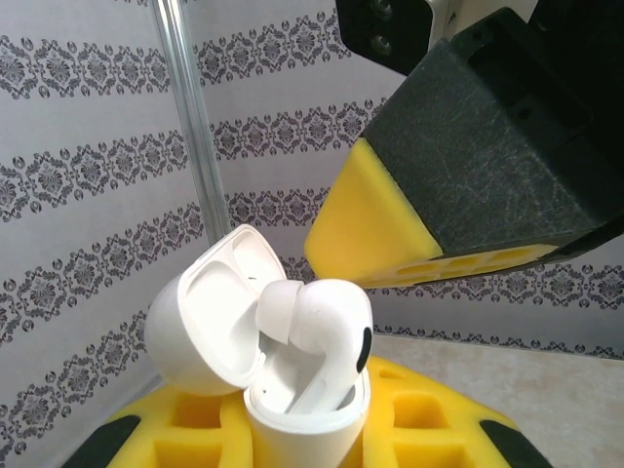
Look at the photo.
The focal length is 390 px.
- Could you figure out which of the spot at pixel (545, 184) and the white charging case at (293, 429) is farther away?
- the spot at pixel (545, 184)
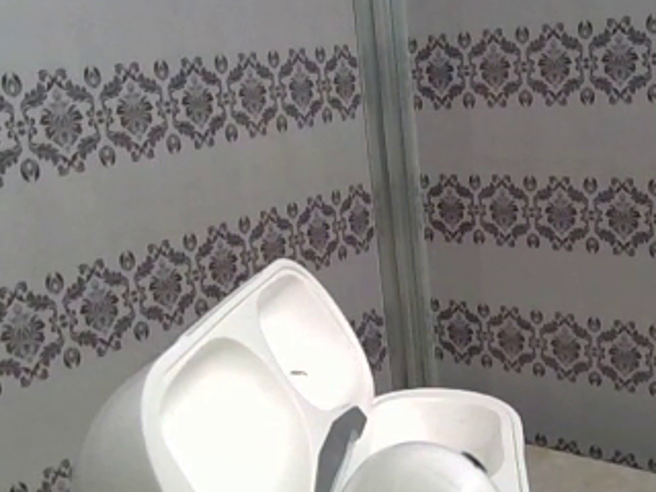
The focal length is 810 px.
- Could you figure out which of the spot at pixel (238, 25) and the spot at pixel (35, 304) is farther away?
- the spot at pixel (238, 25)
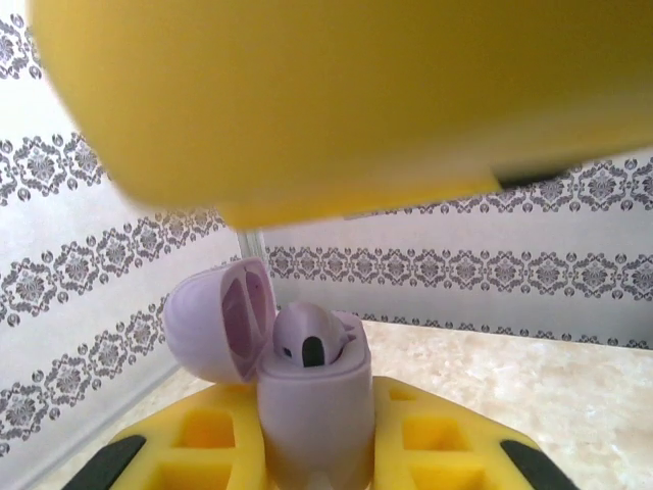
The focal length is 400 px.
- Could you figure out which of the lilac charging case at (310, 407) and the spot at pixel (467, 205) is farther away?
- the spot at pixel (467, 205)
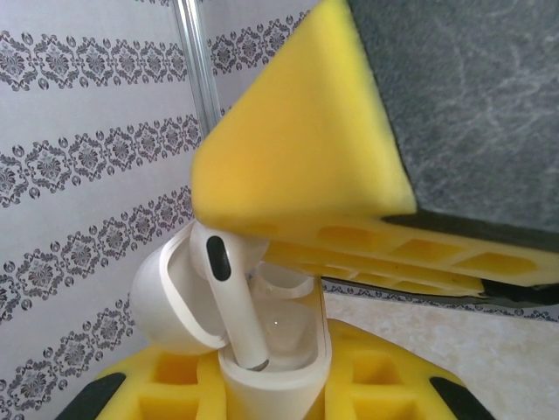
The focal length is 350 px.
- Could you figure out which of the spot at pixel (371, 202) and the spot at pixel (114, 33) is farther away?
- the spot at pixel (114, 33)
